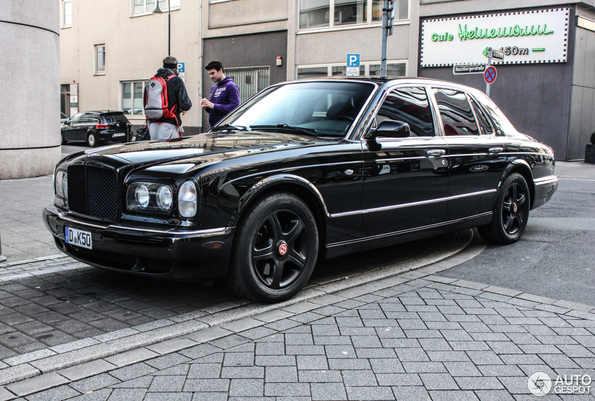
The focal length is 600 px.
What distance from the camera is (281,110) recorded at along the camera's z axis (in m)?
5.27

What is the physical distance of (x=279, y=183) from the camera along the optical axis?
13.4 ft

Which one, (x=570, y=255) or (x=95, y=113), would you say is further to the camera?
(x=95, y=113)

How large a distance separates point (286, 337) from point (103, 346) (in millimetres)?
1050

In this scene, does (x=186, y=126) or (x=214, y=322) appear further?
(x=186, y=126)

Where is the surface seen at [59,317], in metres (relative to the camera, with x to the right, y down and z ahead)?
(-1.52, 0.75, 3.83)

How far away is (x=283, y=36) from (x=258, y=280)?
22248 mm

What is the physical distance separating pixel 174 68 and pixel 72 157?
14.4 feet

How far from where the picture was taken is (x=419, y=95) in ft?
18.1

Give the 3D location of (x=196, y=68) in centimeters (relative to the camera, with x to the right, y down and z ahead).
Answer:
(-468, -613, 2783)

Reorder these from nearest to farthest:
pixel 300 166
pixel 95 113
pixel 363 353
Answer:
pixel 363 353, pixel 300 166, pixel 95 113

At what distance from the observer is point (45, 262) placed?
526 centimetres

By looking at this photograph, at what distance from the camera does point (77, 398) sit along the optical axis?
2.76m

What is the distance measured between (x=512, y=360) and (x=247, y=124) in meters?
3.03

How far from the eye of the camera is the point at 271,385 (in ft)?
9.59

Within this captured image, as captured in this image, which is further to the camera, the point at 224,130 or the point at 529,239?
the point at 529,239

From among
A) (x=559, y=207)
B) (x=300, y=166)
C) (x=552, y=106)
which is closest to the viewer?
(x=300, y=166)

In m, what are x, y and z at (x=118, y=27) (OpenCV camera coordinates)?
(-9.14, -8.81, 30.53)

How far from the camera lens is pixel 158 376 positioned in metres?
3.01

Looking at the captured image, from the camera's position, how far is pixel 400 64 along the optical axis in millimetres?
22312

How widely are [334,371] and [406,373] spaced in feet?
1.23

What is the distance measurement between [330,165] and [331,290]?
0.97 metres

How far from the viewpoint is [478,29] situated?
20.1m
